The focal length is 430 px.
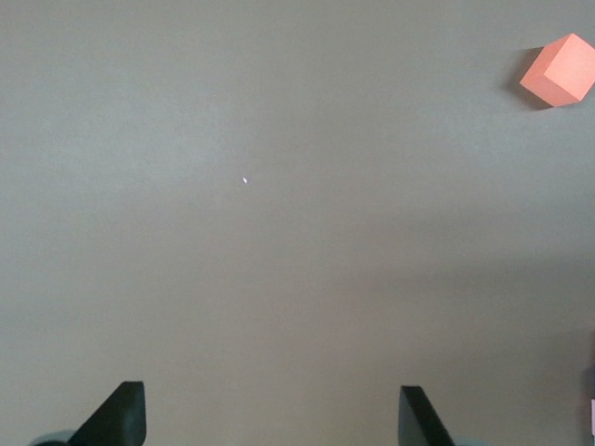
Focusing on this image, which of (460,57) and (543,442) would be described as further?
(543,442)

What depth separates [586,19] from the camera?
0.61 meters

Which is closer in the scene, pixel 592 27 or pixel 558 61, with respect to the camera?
pixel 558 61

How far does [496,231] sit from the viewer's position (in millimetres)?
640

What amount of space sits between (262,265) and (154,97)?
28.3cm

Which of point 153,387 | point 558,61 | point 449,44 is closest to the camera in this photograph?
point 558,61

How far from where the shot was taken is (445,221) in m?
0.64

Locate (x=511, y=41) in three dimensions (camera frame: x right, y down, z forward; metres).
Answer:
(0.301, -0.254, 0.612)

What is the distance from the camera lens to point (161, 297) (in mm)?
644

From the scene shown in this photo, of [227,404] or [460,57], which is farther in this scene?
[227,404]

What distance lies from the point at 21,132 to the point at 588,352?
3.002 feet

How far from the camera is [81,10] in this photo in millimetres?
600

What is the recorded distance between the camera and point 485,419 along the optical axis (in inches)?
26.47

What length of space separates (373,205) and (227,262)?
9.08 inches

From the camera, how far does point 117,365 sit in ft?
2.15

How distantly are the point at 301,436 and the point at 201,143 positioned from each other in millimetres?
478

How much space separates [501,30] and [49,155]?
66.2 cm

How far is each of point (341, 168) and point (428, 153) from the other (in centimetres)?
12.8

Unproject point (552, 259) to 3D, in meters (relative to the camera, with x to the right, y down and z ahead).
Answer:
(0.386, 0.055, 0.646)

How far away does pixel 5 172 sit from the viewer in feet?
2.04

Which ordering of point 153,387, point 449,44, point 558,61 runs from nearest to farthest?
point 558,61 < point 449,44 < point 153,387

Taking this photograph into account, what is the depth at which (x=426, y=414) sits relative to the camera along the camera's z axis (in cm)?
12.6

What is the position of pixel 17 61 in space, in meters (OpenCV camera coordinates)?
(-0.387, -0.222, 0.606)
